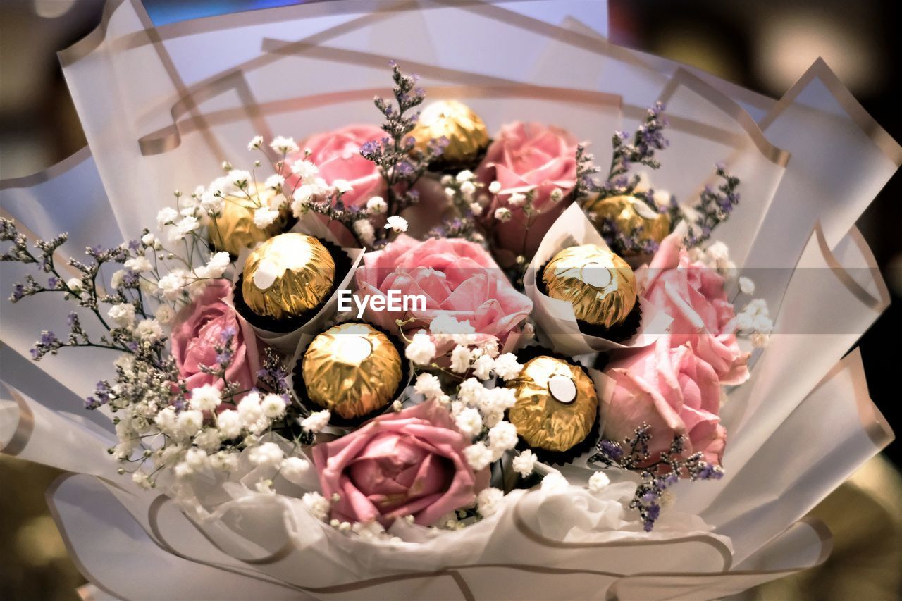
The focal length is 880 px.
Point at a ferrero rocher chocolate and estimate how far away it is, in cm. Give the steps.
Location: (592, 283)
Edge pixels: (551, 260), (632, 307)
Size in the image = sqrt((632 - 551)^2 + (307 - 260)^2) = 94 px
True size: about 2.9 cm
Depth = focal length * true size / size in the image = 880 * 2.9 / 94 = 27.1 cm
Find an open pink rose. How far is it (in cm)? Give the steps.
Location: (443, 285)
Edge pixels: (363, 265), (531, 307)
Size in the image = sqrt((531 - 363)^2 + (307 - 265)^2) = 173 px
True size: about 5.2 cm
Depth = focal length * true size / size in the image = 880 * 5.2 / 173 = 26.5 cm
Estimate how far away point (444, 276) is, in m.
0.26
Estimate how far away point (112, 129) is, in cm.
30.5
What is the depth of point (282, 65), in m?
0.35
